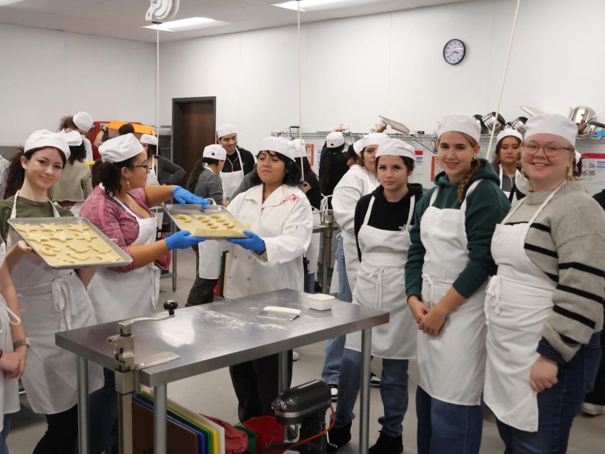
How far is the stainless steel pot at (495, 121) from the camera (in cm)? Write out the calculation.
Endpoints: (488, 113), (500, 131)
Real span ≈ 19.6 cm
Apparent span = √((500 − 488)² + (131 − 113)²) = 22 px
Focal length ≈ 600 px
Depth = focal length × real span ÷ apparent span = 600 × 19.6 ÷ 22 = 534.5 cm
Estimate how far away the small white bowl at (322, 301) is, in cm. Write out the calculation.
Endpoints: (306, 298), (335, 298)
Real span ≈ 10.1 cm
Apparent span = 335 − 306 = 29 px
Depth = focal length × real span ÷ apparent span = 600 × 10.1 ÷ 29 = 209.0 cm
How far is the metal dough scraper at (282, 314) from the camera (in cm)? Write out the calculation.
Endpoints: (262, 310), (299, 315)
Real span ≈ 12.7 cm
Apparent span = √((299 − 262)² + (315 − 310)²) = 37 px
Depth = focal length × real span ÷ apparent span = 600 × 12.7 ÷ 37 = 205.9 cm
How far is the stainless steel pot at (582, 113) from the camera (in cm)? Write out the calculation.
Endpoints: (568, 114), (595, 114)
Real span ≈ 23.0 cm
Apparent span = 595 − 568 = 27 px
Depth = focal length × real span ÷ apparent span = 600 × 23.0 ÷ 27 = 511.1 cm
